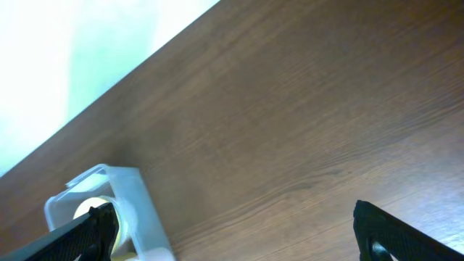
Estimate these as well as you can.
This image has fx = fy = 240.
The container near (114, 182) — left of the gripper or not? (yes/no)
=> Yes
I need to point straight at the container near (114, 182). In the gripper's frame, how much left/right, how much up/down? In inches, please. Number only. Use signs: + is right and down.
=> -8.6, 7.9
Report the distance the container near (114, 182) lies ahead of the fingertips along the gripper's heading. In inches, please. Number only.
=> 11.2
